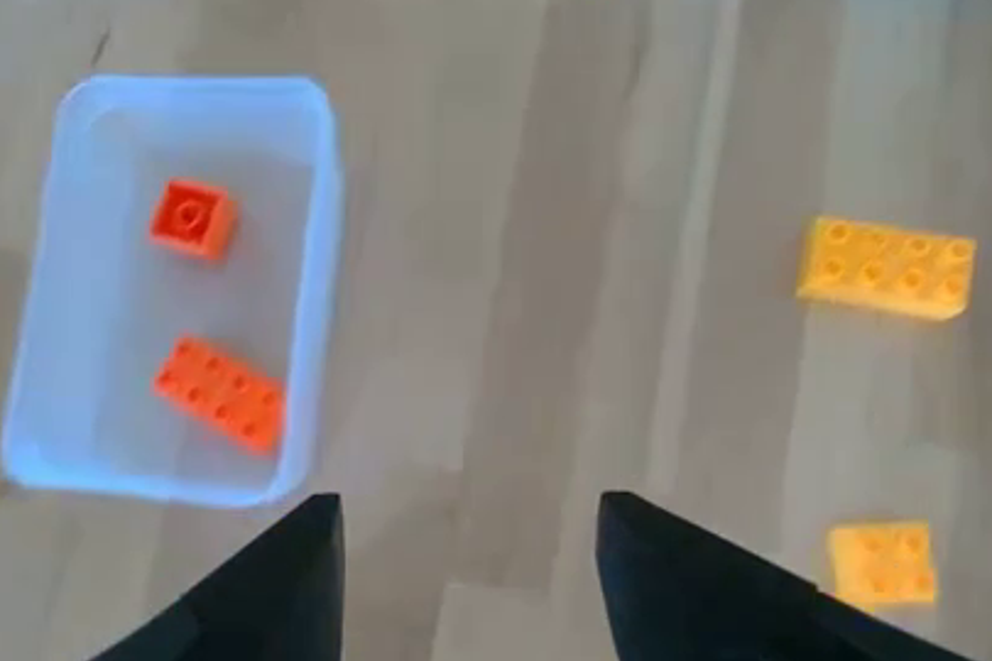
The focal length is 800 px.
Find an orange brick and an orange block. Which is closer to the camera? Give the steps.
Orange brick: pixel (880, 552), depth ≈ 32.5 cm
Orange block: pixel (216, 390), depth ≈ 37.9 cm
Compare the depths: 32.5 < 37.9
Answer: orange brick
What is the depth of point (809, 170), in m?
0.37
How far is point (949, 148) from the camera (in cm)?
36.6
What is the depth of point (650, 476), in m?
0.36
